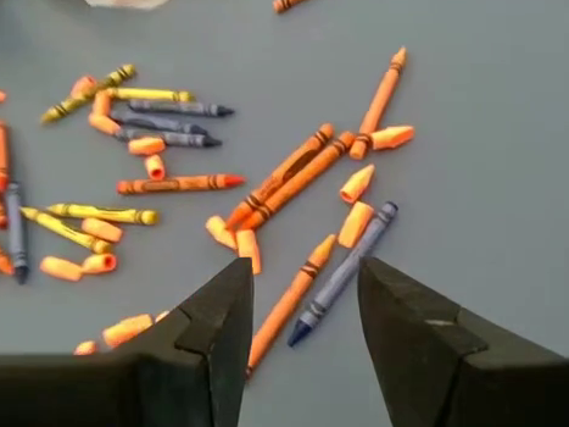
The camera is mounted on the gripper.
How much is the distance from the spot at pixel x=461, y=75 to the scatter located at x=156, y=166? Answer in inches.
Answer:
8.2
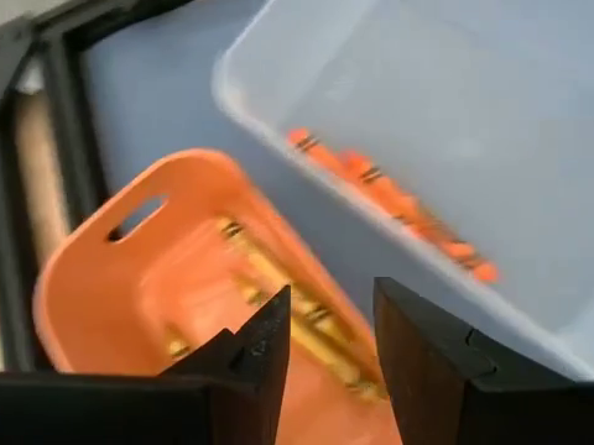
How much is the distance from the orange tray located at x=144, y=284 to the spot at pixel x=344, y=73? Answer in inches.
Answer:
6.2
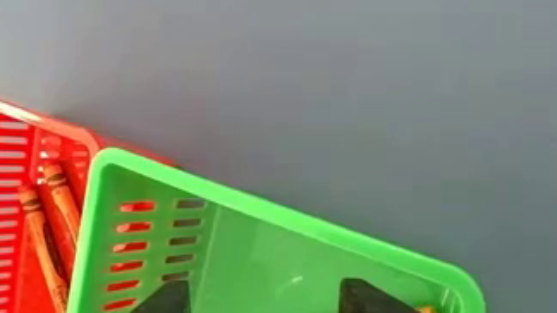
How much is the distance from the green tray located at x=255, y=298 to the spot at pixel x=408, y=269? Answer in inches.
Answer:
3.7
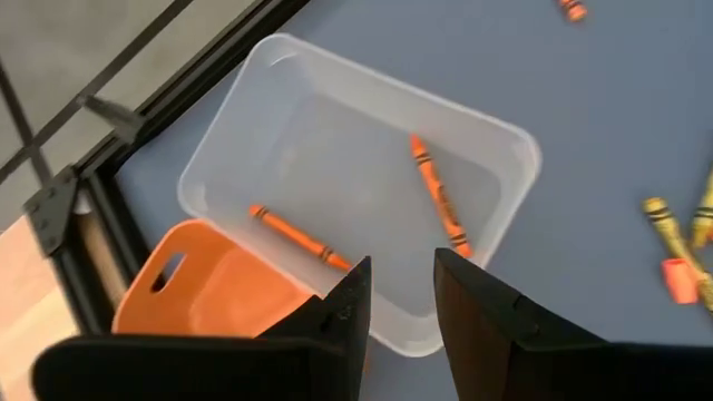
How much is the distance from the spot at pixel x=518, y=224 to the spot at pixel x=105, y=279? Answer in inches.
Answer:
13.4
